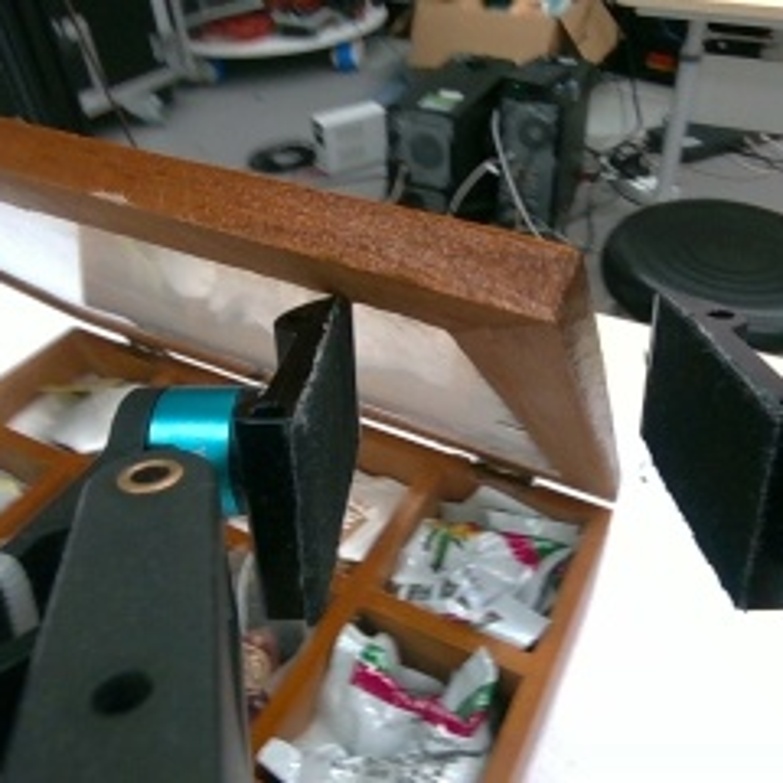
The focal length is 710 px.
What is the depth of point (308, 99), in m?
2.47
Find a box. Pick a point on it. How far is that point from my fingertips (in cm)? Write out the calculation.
Where the fingertips would meet: at (502, 432), depth ≈ 11.2 cm
Box: at (517, 34), depth ≈ 222.6 cm
Forward = object depth - fingertip depth = 222.6 - 11.2 = 211.4 cm
Right of the fingertips ≈ 21.5 cm
Down from the fingertips ≈ -112.9 cm
Straight-line distance = √(forward² + right² + down²) = √(211.4² + 21.5² + (-112.9)²) = 240.6 cm
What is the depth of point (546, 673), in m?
0.20
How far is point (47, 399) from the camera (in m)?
0.31
